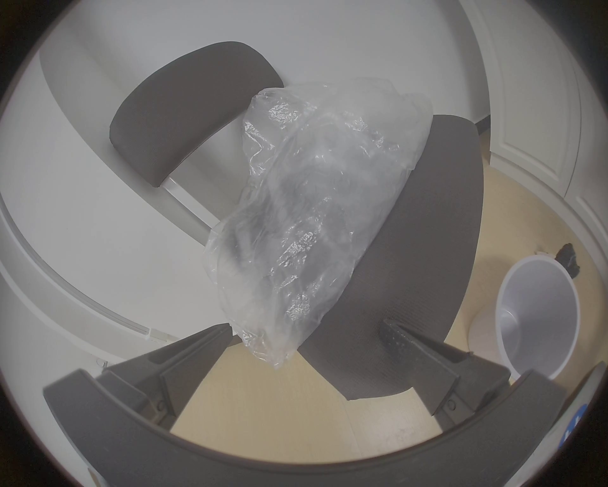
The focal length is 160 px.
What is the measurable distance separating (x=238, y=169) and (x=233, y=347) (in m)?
0.79

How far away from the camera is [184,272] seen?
1.144 feet

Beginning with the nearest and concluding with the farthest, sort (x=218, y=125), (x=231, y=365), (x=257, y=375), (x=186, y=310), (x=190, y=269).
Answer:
(x=218, y=125)
(x=190, y=269)
(x=186, y=310)
(x=257, y=375)
(x=231, y=365)

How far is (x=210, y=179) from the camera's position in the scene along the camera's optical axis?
0.47 meters

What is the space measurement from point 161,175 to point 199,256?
0.19 m

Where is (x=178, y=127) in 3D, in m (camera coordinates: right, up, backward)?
(-0.231, 0.214, -0.214)

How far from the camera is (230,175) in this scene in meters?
0.48

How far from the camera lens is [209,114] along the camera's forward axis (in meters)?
0.24

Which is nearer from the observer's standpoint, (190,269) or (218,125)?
(218,125)

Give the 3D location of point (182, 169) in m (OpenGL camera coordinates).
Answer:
(-0.297, 0.184, -0.323)

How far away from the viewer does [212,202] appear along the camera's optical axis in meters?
0.38

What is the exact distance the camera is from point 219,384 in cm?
58.7

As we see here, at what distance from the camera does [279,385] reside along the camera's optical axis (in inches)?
18.88

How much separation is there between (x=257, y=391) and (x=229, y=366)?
22.5cm

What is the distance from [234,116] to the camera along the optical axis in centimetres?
27.9

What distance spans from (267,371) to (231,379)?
23.0cm

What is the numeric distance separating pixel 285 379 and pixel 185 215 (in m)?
0.61

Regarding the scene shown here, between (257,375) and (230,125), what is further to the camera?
(257,375)

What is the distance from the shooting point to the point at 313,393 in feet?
1.35

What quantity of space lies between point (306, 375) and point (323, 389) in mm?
75

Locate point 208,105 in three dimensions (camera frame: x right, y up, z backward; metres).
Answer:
(-0.187, 0.273, -0.231)

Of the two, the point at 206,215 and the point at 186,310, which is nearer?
the point at 206,215

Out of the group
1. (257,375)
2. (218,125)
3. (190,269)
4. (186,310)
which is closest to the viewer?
(218,125)
